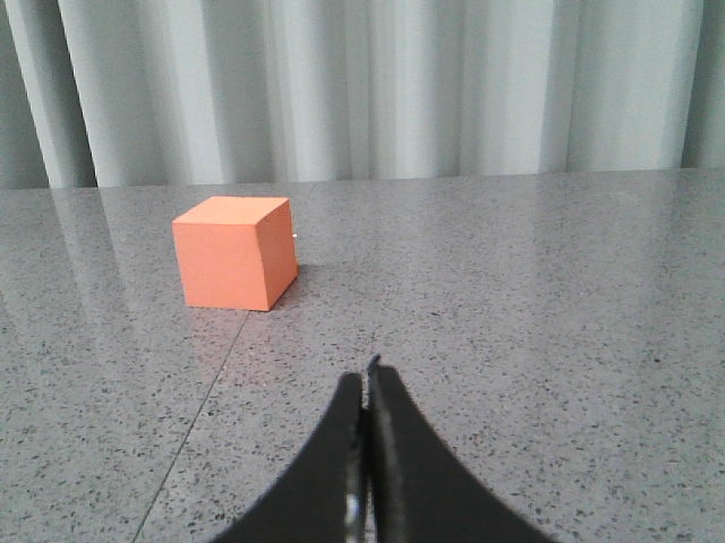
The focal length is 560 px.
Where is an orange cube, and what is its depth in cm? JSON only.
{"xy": [235, 243], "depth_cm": 36.2}
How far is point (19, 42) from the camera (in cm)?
65.5
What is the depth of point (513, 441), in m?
0.247
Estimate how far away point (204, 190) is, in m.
0.681
